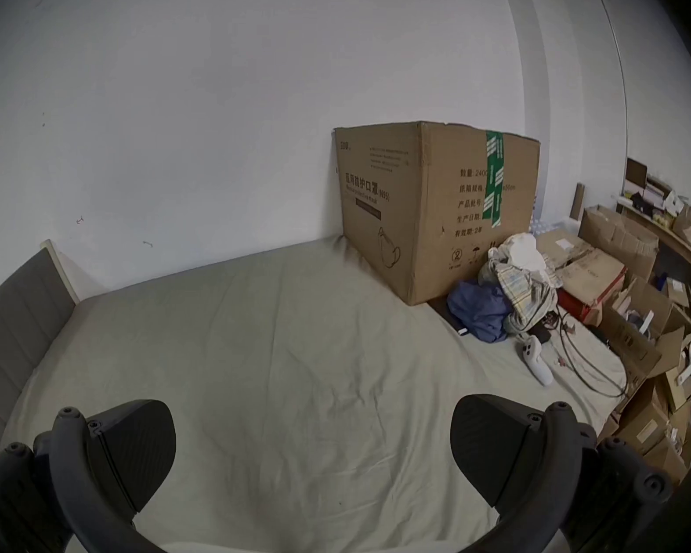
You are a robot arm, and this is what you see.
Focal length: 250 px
Camera-to-surface at (334, 348) range?
Answer:
Estimated at 59.5 cm.
Estimate the distance between the camera and the cardboard box seen at (433, 208).
Answer:
It's roughly 58.3 cm from the lens.
At what distance from the camera does the surface at (432, 150) appear?
Answer:
Roughly 50.5 cm from the viewpoint.
depth from camera for the surface at (217, 345)
Answer:
About 60.0 cm.
I'd like the distance from the camera to the surface at (385, 243).
Answer:
Depth: 80.1 cm.
What's the depth to the surface at (343, 138)?
Answer:
Somewhere near 89.5 cm.
